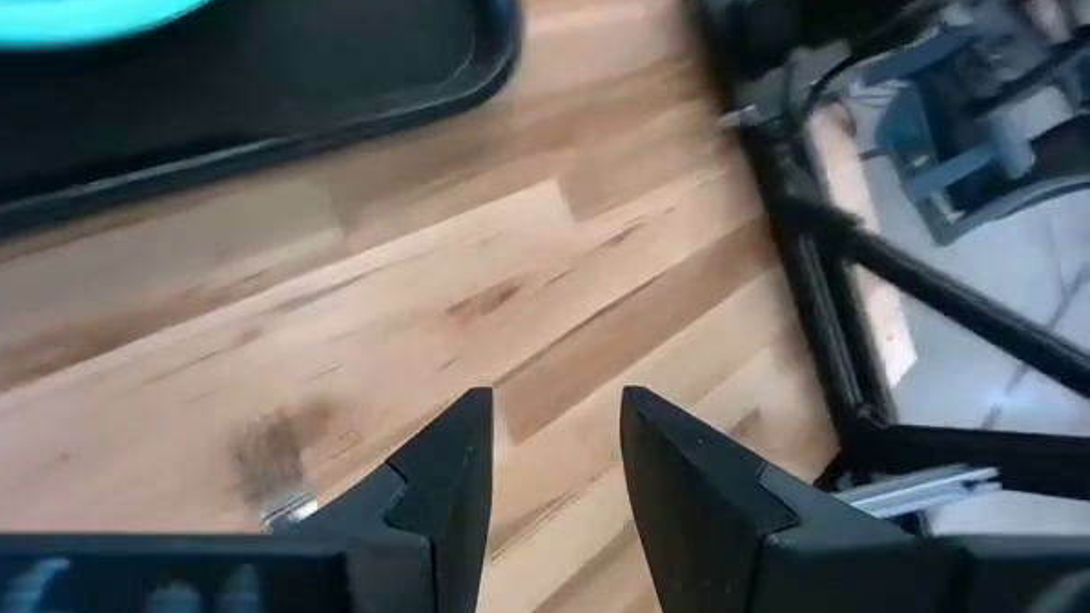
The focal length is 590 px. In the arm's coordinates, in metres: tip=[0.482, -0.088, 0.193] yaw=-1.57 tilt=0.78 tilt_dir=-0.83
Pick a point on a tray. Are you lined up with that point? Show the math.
Tray: pixel (310, 64)
Spot straight below the gripper: (278, 408)
Gap right in the picture ≈ 0.005 m
Gap up in the picture ≈ 0.166 m
Picture right, in the arm's axes = (cos(yaw), sin(yaw)) = (cos(-1.57), sin(-1.57)) = (0.001, -1.000)
Picture up, in the arm's axes = (-sin(yaw), cos(yaw)) = (1.000, 0.001)
Move = gap right × picture right + gap up × picture up = 0.005 × (0.001, -1.000) + 0.166 × (1.000, 0.001) = (0.166, -0.005) m
New position = tip + move = (0.482, -0.088) + (0.166, -0.005) = (0.648, -0.093) m
Distance to move = √(0.166² + (-0.005)²) = 0.166 m
Lined up (within 0.02 m)? 0.166 ≥ 0.02, so no
